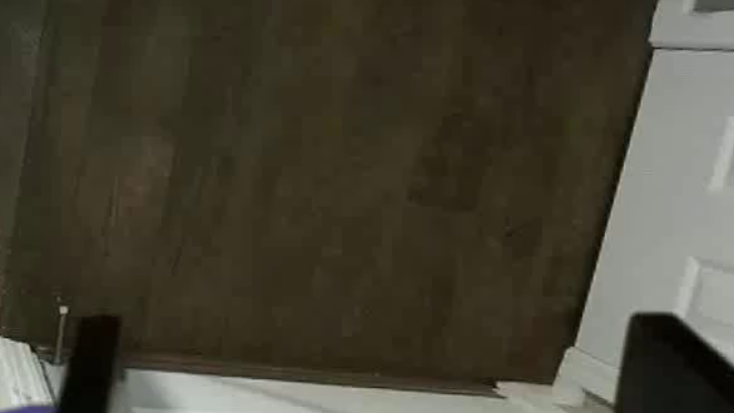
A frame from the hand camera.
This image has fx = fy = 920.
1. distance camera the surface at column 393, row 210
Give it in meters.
1.819 meters
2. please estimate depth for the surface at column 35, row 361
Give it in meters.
1.490 meters
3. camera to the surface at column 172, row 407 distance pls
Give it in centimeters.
144.1 centimeters
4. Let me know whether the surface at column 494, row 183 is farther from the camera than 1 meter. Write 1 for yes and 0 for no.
1
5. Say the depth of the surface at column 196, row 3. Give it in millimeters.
1546 millimeters
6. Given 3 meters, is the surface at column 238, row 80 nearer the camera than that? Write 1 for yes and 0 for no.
1
